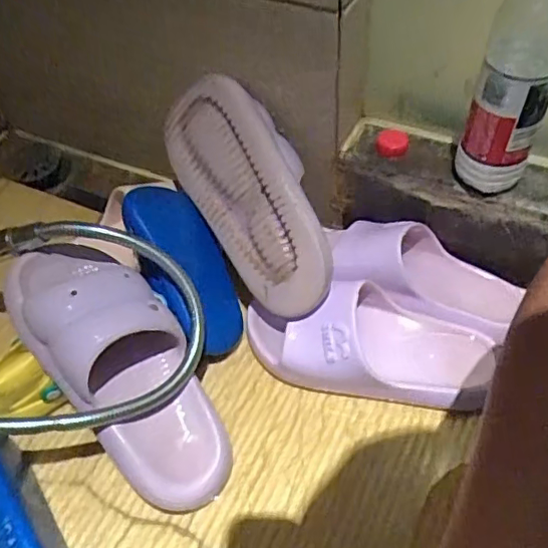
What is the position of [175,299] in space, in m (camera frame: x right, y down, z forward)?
(-0.093, 0.024, 0.536)

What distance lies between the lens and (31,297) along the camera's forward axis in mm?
489

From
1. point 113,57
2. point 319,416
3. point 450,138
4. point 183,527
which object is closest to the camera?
point 183,527

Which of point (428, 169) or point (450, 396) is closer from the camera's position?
point (450, 396)

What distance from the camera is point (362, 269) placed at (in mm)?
581

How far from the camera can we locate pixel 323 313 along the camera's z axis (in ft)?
1.711

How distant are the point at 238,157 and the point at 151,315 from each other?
0.559 feet

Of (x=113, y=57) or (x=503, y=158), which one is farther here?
(x=113, y=57)

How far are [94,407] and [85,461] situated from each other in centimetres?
7.9

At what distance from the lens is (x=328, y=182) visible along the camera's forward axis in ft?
2.100

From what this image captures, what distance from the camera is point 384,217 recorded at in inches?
24.30

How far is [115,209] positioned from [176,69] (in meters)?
0.201

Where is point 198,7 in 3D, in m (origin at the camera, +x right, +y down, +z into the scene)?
(-0.072, -0.251, 0.539)

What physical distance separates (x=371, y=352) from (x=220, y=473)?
172mm

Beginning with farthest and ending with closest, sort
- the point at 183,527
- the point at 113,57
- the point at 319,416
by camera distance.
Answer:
the point at 113,57, the point at 319,416, the point at 183,527

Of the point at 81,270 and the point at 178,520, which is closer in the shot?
the point at 178,520

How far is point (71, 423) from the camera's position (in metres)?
0.447

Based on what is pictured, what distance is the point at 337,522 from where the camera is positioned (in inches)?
18.74

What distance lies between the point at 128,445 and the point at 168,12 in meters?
0.415

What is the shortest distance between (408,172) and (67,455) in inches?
16.75

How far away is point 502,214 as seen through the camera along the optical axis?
21.68 inches

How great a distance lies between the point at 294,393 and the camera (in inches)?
21.47

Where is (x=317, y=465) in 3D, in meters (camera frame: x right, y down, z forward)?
(0.038, 0.166, 0.497)
